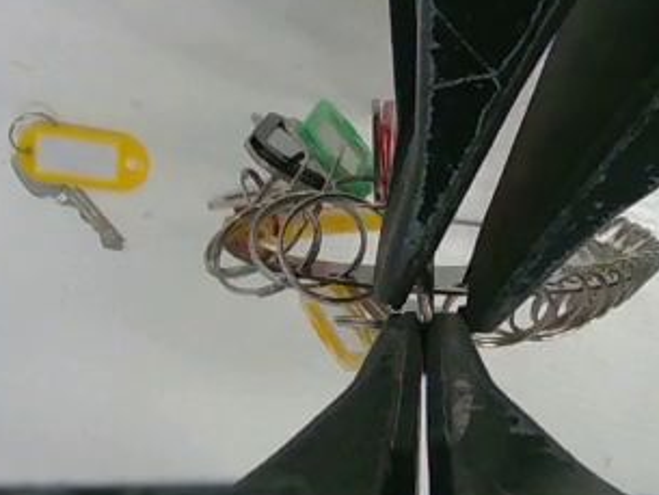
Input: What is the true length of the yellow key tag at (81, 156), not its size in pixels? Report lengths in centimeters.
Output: 4.9
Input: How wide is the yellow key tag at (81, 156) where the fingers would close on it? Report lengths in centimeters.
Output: 2.2
